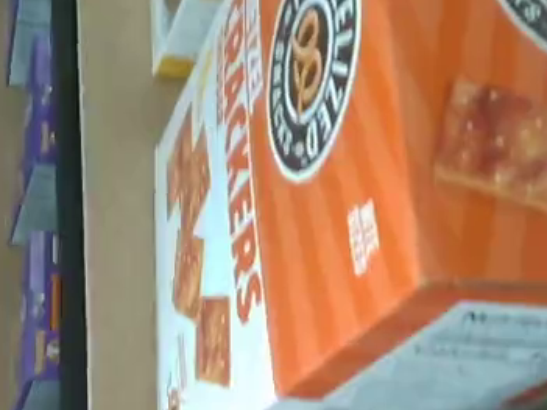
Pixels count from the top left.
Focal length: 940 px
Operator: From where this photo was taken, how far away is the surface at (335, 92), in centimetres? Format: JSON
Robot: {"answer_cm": 20.4}
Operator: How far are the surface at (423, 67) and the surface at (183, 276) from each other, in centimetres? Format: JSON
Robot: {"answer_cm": 16.2}
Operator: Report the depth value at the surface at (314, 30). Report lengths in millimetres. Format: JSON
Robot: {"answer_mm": 220}
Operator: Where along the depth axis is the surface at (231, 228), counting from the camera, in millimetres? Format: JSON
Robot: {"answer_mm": 271}
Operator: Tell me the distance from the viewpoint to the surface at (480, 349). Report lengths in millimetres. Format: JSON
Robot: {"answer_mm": 196}
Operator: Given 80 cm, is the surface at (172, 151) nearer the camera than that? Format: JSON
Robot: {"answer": true}
